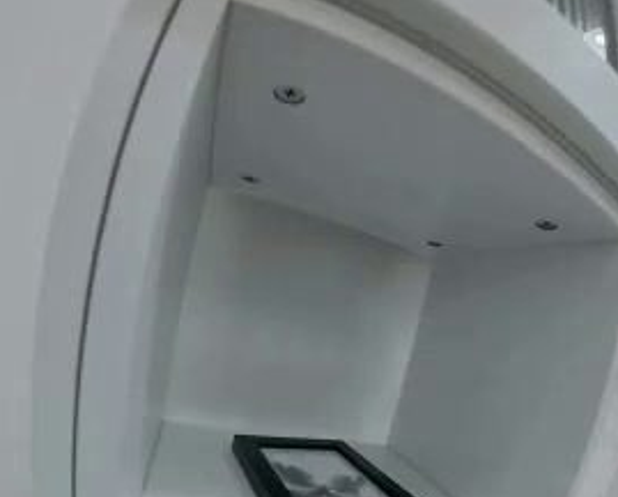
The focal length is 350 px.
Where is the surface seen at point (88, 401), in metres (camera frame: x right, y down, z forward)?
(-0.066, 0.041, 0.085)

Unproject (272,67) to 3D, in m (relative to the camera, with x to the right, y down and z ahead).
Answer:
(-0.015, -0.073, 0.141)

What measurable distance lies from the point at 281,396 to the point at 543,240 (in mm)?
273

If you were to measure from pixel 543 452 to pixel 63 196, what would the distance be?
28.9 cm

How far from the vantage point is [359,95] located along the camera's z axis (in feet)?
0.489

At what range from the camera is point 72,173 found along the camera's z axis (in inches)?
3.62

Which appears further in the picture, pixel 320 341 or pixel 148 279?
pixel 320 341

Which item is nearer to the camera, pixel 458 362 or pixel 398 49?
pixel 398 49

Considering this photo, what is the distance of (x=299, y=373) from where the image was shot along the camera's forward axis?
1.086 ft

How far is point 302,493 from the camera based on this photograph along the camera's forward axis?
0.186 metres

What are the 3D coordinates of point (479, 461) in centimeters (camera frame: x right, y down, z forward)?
(14.1, 16.5, 22.5)

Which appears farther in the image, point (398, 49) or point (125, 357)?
point (398, 49)

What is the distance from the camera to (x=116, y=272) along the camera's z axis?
93mm

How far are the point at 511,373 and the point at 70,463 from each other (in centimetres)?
28.0

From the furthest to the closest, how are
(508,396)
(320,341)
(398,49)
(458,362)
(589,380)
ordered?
(320,341)
(458,362)
(508,396)
(589,380)
(398,49)

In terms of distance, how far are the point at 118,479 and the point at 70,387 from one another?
0.117 ft

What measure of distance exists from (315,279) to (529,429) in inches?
9.14

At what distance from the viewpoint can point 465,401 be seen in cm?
26.6

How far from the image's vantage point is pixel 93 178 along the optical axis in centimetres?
9.3

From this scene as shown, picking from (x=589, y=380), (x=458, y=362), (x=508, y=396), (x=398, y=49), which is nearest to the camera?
(x=398, y=49)

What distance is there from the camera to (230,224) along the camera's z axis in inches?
12.72

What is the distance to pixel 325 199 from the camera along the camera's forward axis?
0.955ft

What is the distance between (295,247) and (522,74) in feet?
0.805
